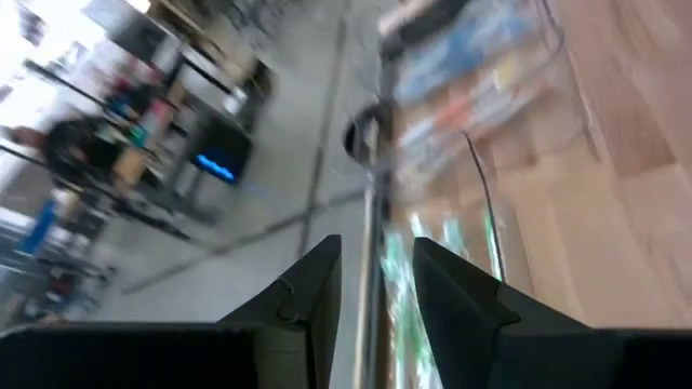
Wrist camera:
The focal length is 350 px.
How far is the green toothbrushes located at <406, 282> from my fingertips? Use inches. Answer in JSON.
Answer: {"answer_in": 10.7}
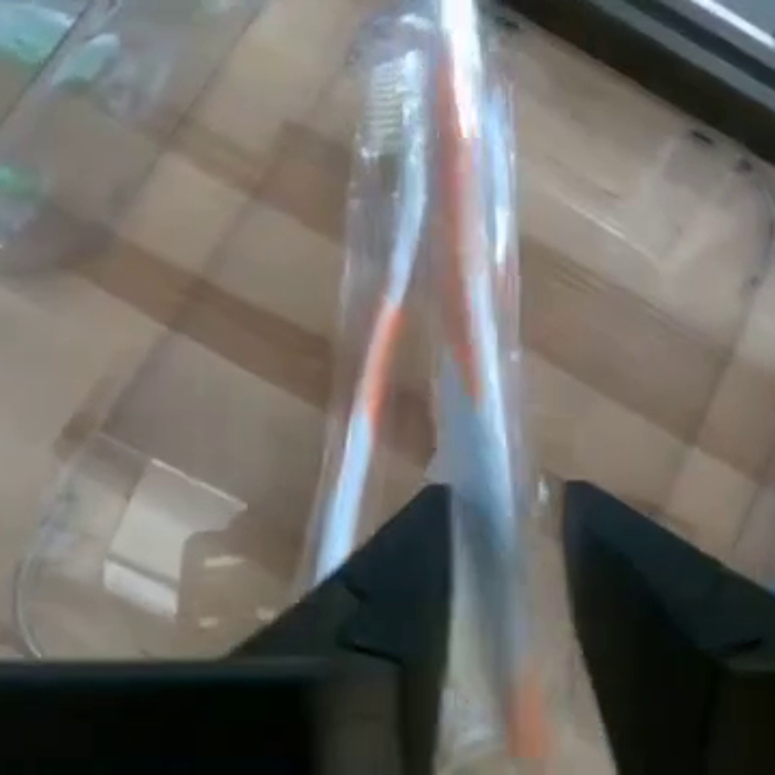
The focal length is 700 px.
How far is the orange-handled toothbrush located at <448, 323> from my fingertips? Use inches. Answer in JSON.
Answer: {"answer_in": 3.5}
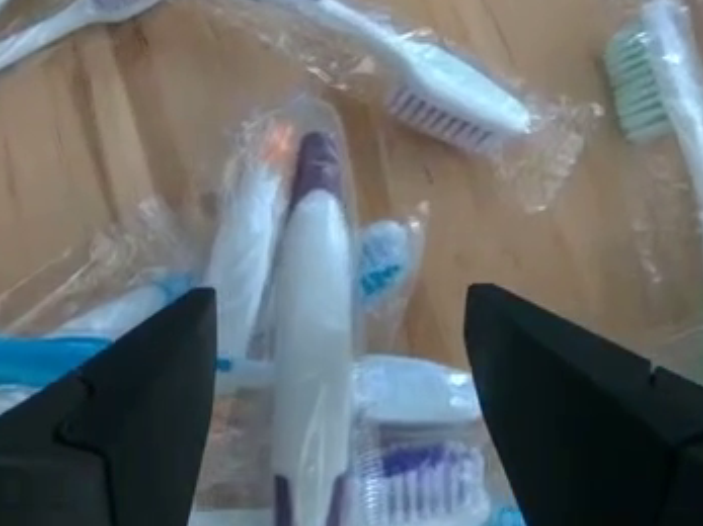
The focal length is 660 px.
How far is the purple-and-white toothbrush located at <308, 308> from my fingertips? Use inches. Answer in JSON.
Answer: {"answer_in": 0.7}
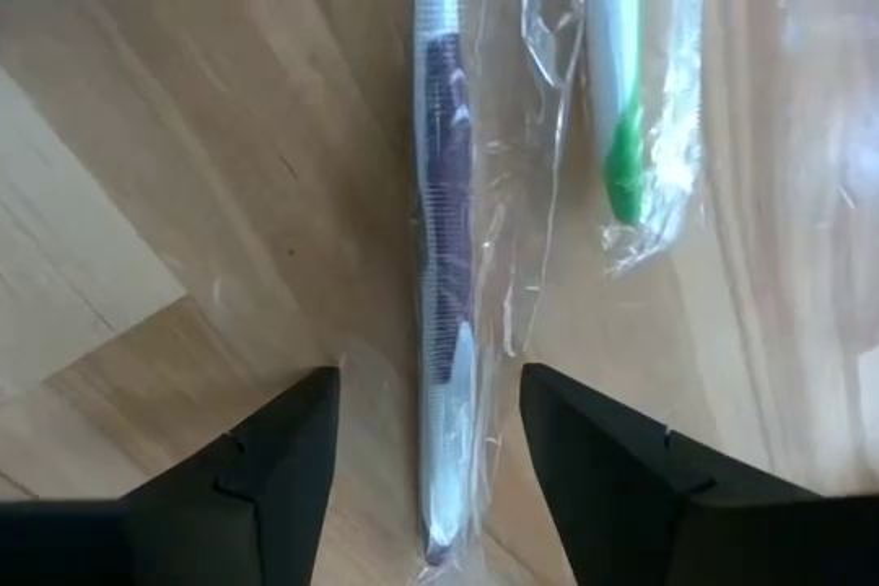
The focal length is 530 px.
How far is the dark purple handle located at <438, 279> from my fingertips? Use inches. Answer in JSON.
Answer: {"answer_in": 1.1}
